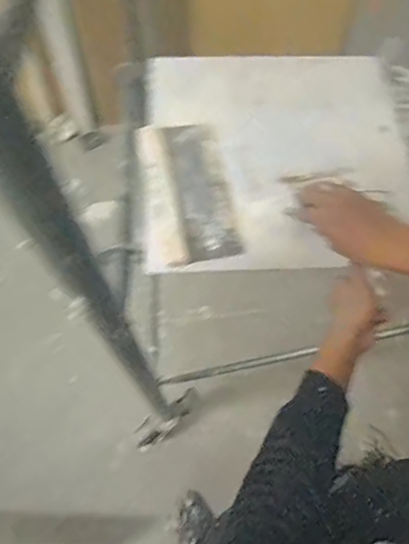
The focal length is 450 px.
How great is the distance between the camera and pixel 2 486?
140.7 centimetres

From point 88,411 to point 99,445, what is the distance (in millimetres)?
111

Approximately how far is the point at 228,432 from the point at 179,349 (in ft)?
0.974

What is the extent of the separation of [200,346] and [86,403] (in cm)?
41.0

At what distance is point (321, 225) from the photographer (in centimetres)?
57.2

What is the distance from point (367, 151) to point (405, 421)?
3.438 ft

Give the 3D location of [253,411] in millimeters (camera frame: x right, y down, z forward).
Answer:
(156, 437, 1437)

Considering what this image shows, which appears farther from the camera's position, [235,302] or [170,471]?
[235,302]

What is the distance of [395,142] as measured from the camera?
2.355 ft

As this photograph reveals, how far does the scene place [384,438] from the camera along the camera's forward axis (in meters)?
1.414

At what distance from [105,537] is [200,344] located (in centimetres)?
62.1

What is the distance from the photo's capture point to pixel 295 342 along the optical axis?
1.663 metres

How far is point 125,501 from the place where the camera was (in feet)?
4.662

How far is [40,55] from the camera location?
5.316 feet

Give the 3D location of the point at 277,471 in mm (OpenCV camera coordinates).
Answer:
(76, 204, 468)

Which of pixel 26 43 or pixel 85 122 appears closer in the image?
pixel 26 43

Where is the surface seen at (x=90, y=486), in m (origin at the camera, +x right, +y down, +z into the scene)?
(-0.346, 0.655, 1.437)

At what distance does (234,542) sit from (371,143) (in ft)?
1.975

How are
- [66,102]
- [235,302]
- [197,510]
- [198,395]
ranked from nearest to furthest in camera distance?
[197,510] → [198,395] → [235,302] → [66,102]

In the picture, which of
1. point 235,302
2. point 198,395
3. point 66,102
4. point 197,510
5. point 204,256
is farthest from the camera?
point 66,102

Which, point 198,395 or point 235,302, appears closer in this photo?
point 198,395

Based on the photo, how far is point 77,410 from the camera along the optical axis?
150.4cm

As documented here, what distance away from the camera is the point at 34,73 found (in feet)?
5.460
